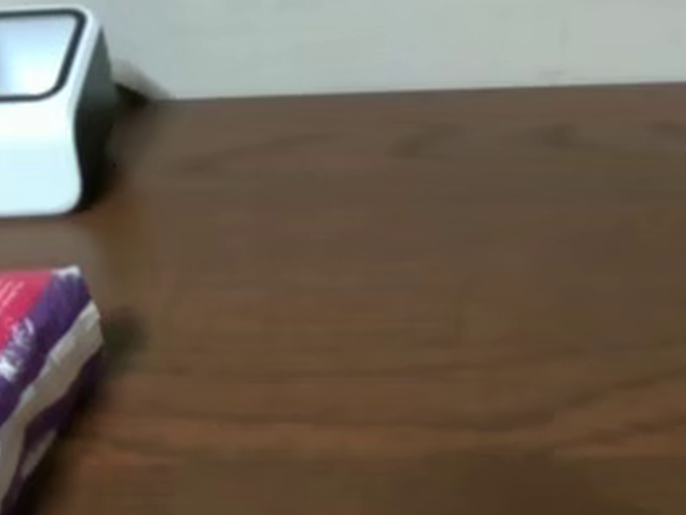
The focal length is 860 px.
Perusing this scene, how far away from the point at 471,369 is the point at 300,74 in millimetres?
300

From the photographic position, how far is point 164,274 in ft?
1.376

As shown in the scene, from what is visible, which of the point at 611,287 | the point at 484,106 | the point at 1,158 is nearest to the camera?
the point at 611,287

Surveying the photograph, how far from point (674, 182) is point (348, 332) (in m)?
0.204

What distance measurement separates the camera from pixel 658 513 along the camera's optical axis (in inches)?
10.82

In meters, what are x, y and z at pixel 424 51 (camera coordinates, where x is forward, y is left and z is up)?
(0.558, -0.055, 0.137)

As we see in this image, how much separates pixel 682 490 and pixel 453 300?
0.130 meters

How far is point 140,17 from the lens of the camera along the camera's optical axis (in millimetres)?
565

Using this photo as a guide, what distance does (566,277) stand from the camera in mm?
385

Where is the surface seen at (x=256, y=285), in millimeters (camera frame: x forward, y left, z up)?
(403, 40, -13)

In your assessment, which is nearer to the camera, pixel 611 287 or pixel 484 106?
pixel 611 287

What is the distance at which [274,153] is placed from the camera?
1.689 feet

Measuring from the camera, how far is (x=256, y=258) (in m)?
0.422

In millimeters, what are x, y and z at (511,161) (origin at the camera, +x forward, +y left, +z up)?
(481, -97, 55)

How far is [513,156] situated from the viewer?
0.484m

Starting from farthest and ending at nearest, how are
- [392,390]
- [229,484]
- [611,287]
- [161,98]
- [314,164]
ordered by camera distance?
[161,98]
[314,164]
[611,287]
[392,390]
[229,484]

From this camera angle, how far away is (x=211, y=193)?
481 mm

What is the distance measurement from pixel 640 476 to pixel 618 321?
8.4 centimetres

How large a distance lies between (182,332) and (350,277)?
0.081 metres

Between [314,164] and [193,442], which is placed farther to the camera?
[314,164]

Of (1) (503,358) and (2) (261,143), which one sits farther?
(2) (261,143)

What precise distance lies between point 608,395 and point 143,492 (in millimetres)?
174

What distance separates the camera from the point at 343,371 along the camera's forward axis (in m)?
0.347
